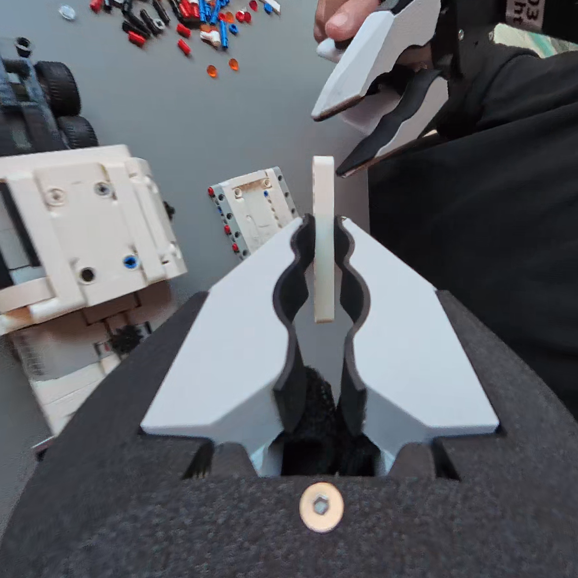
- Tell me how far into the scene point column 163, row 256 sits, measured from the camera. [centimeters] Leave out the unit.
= 16.7
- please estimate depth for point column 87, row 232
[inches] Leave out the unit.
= 5.9
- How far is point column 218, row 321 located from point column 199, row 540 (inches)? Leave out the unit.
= 1.8
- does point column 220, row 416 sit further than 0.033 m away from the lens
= Yep
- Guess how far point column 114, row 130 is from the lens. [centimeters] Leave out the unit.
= 25.0
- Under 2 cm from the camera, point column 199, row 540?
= Nope
